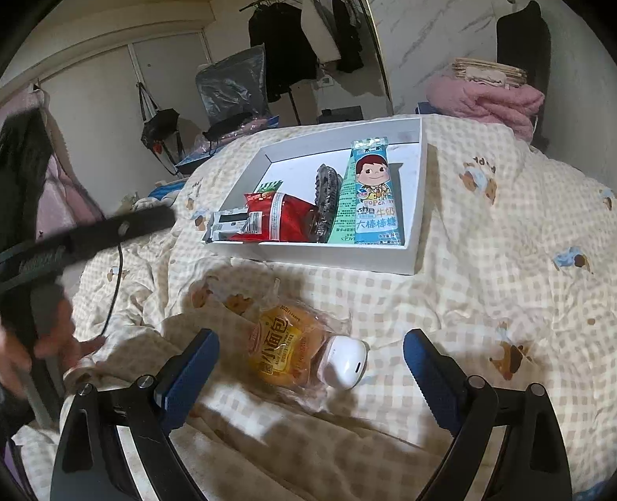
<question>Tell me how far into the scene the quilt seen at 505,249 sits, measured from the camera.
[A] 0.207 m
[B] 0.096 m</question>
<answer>A</answer>
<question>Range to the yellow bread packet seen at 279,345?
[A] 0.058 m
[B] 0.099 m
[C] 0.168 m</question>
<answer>C</answer>
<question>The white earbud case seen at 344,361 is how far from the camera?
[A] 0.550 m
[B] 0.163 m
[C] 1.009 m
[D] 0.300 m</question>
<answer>B</answer>
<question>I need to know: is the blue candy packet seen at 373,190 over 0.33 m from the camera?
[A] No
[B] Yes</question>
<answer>A</answer>
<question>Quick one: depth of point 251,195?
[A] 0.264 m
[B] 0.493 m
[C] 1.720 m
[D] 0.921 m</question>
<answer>A</answer>
